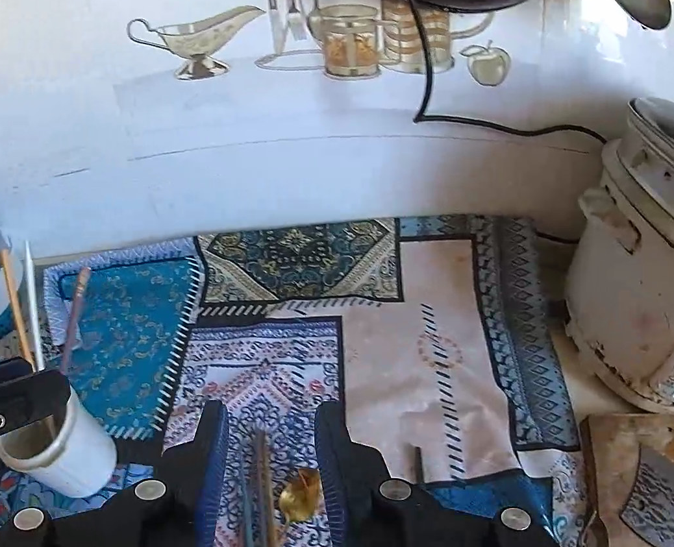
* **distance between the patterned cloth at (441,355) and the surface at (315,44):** 0.335 meters
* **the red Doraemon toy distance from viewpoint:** Red Doraemon toy not found
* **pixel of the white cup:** (77,459)
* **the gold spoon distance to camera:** 0.294 meters
